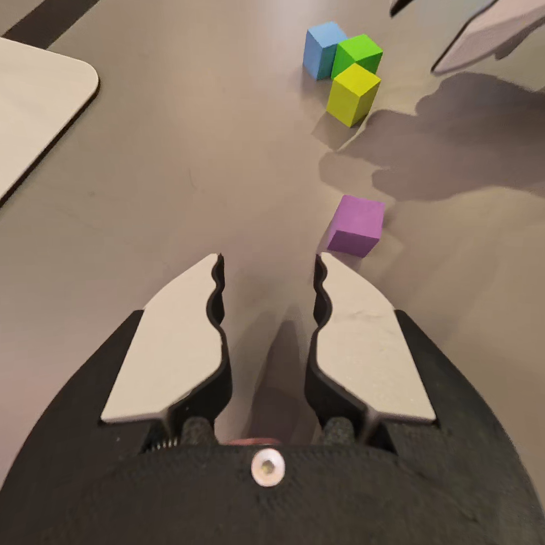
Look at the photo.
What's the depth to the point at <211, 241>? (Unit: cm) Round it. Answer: 18 cm.
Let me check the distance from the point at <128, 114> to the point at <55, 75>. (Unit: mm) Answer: 73 mm.
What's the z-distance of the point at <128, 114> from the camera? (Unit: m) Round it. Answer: 0.22 m.
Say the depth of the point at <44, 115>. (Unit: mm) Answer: 207 mm.
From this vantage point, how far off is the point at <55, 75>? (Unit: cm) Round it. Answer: 22 cm.
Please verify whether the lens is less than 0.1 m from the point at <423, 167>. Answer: No.
